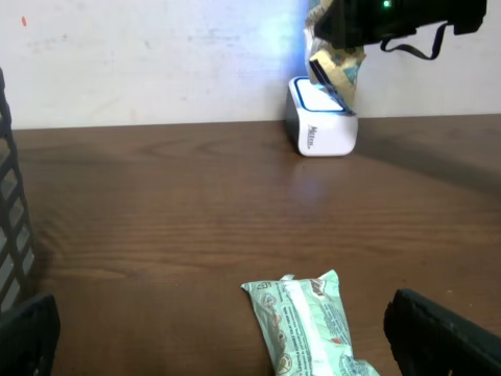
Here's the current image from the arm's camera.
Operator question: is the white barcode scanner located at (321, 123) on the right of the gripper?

Yes

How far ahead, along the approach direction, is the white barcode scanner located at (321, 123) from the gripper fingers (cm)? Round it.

About 40 cm

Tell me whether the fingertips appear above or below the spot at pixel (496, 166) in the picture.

Below

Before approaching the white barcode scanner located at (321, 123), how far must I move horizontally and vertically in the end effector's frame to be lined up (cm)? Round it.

Right: 14 cm, down: 6 cm

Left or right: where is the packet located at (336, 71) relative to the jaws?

Right

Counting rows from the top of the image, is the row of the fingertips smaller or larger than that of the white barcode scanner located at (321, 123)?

Larger

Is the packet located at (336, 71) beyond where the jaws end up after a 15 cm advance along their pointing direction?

Yes

